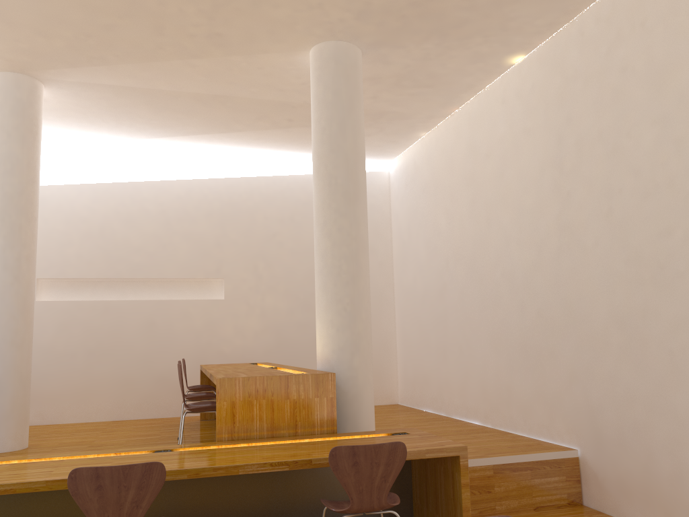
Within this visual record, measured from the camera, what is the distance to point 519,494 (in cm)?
408

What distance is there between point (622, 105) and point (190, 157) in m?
5.33

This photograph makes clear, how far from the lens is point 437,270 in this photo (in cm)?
665

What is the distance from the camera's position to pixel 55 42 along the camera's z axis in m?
4.79

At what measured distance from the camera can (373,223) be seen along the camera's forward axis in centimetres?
802

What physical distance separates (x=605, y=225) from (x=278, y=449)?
257cm

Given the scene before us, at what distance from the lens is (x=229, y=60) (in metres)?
5.05

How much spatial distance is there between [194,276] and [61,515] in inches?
165

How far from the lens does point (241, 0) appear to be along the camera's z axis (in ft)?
13.8

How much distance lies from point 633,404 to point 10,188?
514 cm

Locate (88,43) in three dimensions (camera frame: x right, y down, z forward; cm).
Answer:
(-206, -173, 479)

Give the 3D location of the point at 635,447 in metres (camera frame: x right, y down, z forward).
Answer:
(1.82, 1.18, 3.73)

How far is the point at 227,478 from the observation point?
357 cm

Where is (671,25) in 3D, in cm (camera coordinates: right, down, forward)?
(191, -136, 349)

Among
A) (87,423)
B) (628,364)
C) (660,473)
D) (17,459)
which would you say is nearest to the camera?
(17,459)

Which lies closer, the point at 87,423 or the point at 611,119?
the point at 611,119

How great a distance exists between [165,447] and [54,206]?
15.0 ft

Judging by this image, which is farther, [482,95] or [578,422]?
[482,95]

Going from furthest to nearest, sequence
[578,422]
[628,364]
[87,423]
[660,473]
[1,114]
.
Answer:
[87,423] > [1,114] > [578,422] > [628,364] > [660,473]

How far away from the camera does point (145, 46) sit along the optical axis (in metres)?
4.82

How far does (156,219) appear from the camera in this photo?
23.9 ft

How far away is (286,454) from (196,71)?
3556 millimetres

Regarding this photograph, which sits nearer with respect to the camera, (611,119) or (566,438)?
(611,119)
